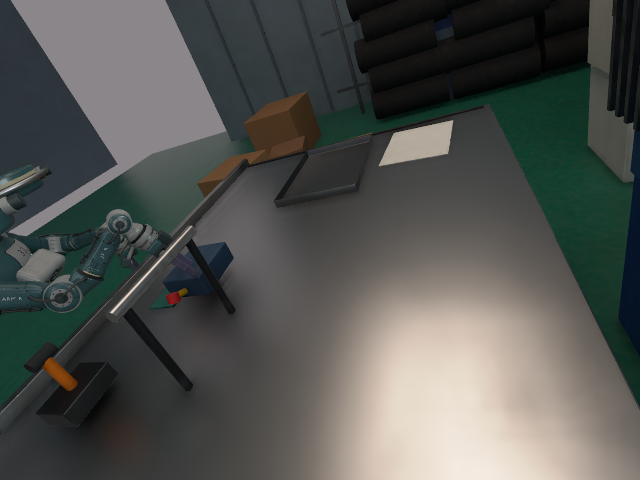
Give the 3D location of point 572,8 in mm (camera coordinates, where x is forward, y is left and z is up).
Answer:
(3817, -2633, 2414)

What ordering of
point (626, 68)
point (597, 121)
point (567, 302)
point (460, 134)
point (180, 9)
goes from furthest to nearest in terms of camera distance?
point (180, 9) → point (597, 121) → point (460, 134) → point (626, 68) → point (567, 302)

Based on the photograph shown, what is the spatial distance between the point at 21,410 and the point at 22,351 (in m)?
2.67

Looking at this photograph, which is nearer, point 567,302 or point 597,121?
point 567,302

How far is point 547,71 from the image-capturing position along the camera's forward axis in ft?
14.09

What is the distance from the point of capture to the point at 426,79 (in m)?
4.57

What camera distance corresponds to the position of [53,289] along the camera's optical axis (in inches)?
34.89

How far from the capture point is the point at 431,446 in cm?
56.7

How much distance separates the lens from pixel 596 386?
56.0 centimetres

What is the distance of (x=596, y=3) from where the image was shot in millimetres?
2169

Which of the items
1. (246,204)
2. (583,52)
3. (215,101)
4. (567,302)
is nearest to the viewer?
(567,302)

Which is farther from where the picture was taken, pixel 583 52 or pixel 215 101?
pixel 215 101

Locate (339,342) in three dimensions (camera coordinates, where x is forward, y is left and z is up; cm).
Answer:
(80.5, -4.3, -22.5)

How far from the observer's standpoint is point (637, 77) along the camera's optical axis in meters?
0.96

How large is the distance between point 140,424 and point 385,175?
1.13 meters

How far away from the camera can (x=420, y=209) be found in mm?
1152

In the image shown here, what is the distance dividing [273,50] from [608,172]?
17.343 feet

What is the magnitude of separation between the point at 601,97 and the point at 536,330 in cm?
247.9

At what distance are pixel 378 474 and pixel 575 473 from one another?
0.864 ft

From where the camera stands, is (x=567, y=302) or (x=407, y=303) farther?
(x=407, y=303)

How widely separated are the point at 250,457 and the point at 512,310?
1.859ft

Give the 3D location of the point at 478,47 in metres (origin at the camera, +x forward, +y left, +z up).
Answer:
(4.192, -1.815, 2.205)

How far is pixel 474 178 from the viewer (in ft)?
3.94
